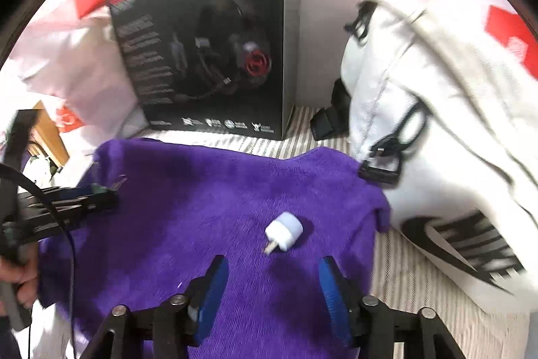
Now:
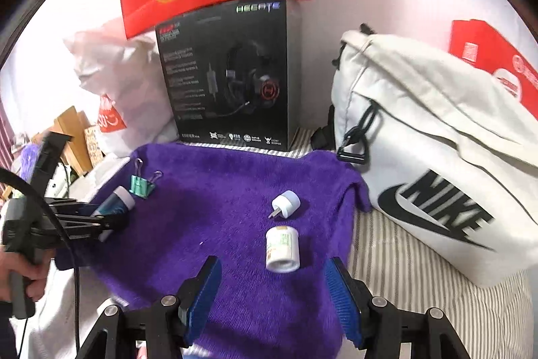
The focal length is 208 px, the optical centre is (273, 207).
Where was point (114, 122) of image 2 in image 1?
[70, 121]
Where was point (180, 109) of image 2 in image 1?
[145, 93]
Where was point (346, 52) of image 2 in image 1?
[380, 18]
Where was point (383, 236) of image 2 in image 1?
[401, 264]
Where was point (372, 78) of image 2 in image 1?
[419, 62]
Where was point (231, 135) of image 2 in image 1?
[209, 121]
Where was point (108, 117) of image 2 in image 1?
[62, 117]
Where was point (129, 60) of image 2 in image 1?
[79, 45]
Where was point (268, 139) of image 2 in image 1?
[256, 126]
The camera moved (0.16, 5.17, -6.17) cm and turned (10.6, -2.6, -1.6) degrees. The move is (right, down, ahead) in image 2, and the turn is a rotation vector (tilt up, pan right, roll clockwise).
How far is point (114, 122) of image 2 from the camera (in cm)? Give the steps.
Same point in image 1: (70, 121)
Lens distortion: too large to triangulate
Depth by eye ≈ 25.8 cm
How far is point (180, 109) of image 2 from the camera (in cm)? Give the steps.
Same point in image 1: (145, 93)
Lens distortion: too large to triangulate
Depth by eye ≈ 30.2 cm
